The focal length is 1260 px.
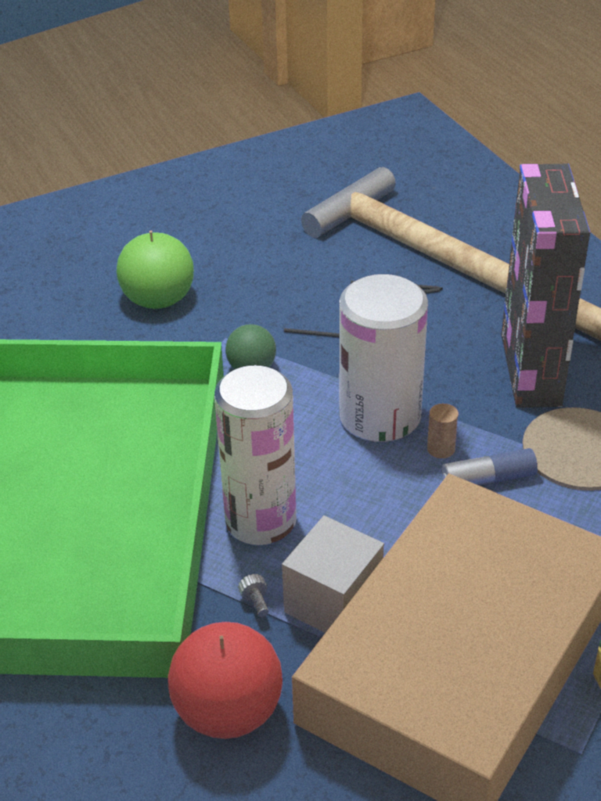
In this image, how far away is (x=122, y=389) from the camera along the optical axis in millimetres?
1053

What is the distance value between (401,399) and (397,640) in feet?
0.77

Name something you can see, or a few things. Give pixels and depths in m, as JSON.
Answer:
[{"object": "can", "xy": [382, 357], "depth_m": 0.942}, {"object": "cylinder", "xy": [442, 430], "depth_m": 0.971}]

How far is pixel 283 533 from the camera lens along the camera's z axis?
0.92 meters

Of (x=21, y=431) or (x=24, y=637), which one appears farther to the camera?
(x=21, y=431)

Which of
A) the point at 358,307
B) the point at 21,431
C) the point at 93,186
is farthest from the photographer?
the point at 93,186

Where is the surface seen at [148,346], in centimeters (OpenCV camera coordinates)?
(-12.5, -4.5, 104.0)

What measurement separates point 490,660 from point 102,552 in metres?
0.30

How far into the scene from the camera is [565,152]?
2755 mm

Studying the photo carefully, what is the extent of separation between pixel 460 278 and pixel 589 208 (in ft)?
4.97

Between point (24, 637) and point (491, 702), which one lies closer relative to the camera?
point (491, 702)

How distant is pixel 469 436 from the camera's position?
1.01 meters

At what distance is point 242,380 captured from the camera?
85.9cm

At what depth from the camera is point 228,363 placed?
42.57 inches

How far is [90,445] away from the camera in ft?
3.29

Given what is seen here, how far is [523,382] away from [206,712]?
1.308ft

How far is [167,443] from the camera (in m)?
1.00

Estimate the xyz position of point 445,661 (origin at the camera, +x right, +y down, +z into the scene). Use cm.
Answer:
(9.0, 16.2, 78.4)
